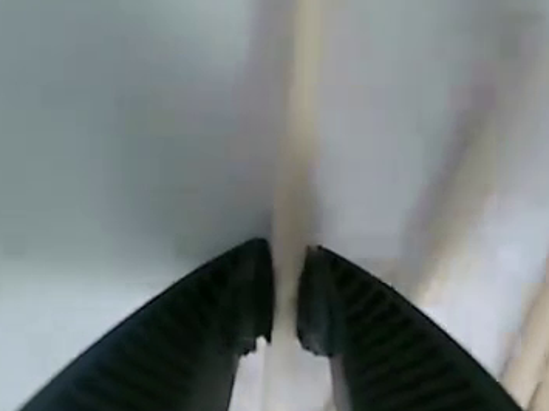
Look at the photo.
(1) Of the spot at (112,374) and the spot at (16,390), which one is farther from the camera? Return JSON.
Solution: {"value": "spot at (16,390)"}
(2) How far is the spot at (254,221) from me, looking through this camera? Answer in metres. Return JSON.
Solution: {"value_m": 0.124}
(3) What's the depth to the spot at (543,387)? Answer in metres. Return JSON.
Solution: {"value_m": 0.135}
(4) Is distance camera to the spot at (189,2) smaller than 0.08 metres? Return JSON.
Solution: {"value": false}
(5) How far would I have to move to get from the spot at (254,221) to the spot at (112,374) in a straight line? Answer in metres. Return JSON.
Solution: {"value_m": 0.038}
